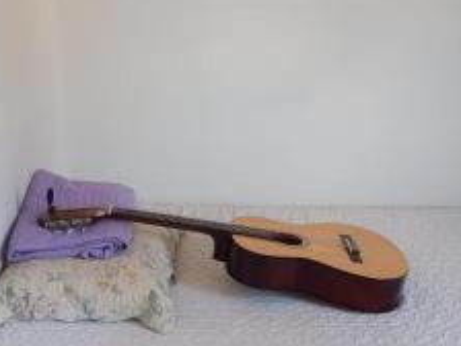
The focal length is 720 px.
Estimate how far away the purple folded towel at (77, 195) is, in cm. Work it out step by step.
Opposite edges: (7, 232), (131, 232)
Physical size ≈ 31.0 cm
Size in pixels = 131 − 7 = 124 px
Distance = focal length × physical size ÷ size in pixels = 720 × 31.0 ÷ 124 = 180.0 cm
